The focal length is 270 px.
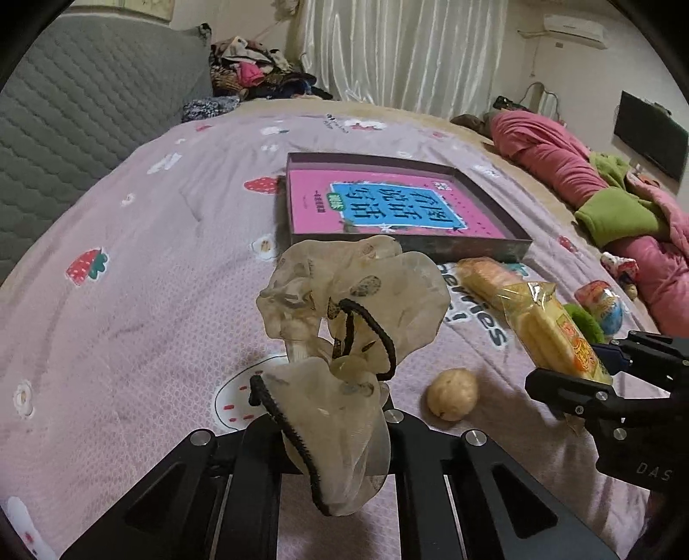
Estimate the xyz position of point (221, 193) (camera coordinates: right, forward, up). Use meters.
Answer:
(-0.160, 0.313, 0.137)

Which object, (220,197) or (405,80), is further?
(405,80)

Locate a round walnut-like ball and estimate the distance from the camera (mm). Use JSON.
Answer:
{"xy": [452, 394], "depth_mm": 142}

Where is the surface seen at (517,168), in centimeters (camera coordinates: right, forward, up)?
(64.6, 72.8, 46.2)

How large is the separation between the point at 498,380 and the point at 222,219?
30.9cm

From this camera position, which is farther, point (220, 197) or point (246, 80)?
point (246, 80)

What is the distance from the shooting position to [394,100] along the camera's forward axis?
6.802 ft

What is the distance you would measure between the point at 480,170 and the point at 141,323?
69.3 cm

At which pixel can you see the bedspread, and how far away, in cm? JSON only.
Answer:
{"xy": [142, 241], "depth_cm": 22.6}

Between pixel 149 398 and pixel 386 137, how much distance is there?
681 millimetres

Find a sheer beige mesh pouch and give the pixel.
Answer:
[345,345]

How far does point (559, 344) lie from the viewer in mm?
104

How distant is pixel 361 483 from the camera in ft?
0.20

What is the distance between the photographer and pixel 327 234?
8.83 inches

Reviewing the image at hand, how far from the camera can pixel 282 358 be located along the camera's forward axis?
165 mm

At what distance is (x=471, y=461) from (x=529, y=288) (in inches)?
4.55

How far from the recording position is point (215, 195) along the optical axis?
0.31m

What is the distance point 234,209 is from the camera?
289mm

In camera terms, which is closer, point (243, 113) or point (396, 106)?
point (243, 113)

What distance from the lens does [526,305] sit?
12.4 centimetres
